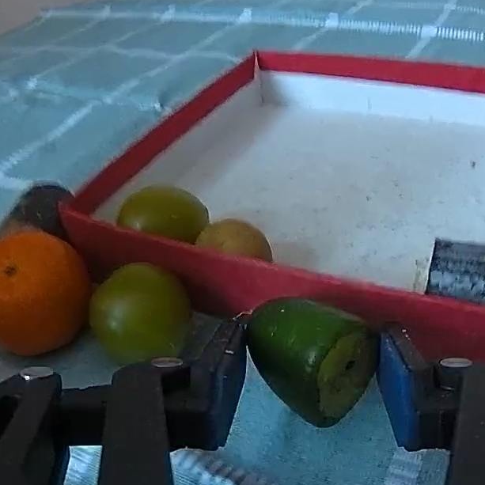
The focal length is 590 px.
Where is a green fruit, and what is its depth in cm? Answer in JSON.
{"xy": [313, 353], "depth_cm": 12.1}
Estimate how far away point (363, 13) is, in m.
0.528
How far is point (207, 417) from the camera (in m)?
0.087
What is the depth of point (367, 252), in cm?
22.5
